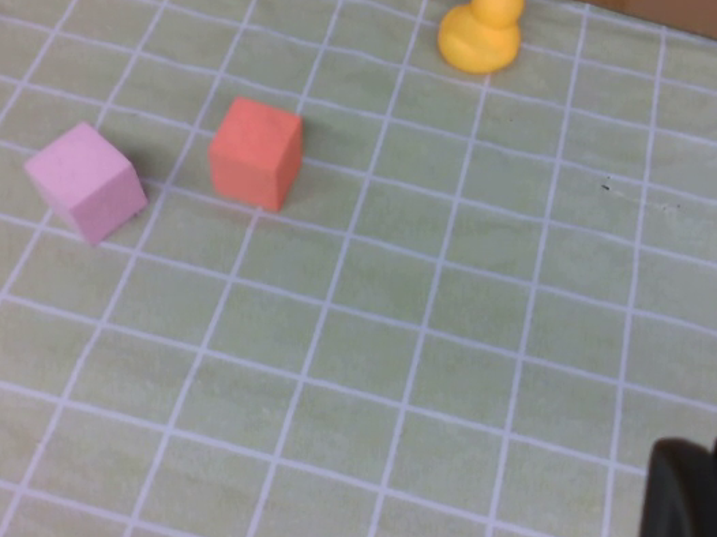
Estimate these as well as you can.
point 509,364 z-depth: 38.8 cm
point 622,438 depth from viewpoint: 37.3 cm
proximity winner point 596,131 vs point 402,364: Point 402,364
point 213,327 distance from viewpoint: 38.7 cm
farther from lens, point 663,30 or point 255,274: Point 663,30
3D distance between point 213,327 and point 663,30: 32.8 cm
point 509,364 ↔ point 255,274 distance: 12.9 cm
